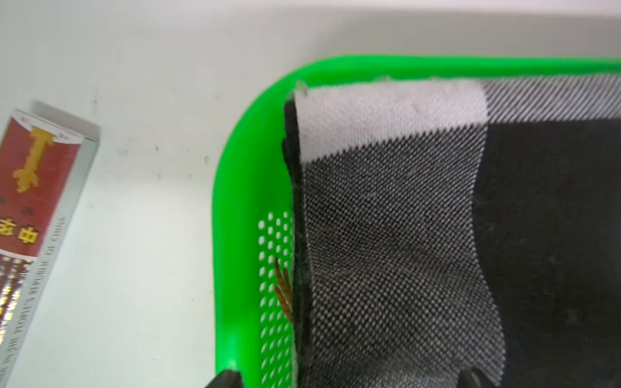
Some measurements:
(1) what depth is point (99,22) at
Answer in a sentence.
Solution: Relative to the camera, point (99,22) sits at a depth of 24.8 cm.
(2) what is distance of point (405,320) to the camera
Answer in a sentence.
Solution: From the viewpoint of this photo, point (405,320) is 11.0 cm away.
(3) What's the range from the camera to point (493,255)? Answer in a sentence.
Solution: Looking through the camera, point (493,255) is about 12.2 cm away.
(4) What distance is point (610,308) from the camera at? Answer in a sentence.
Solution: From the lens, point (610,308) is about 11.5 cm away.
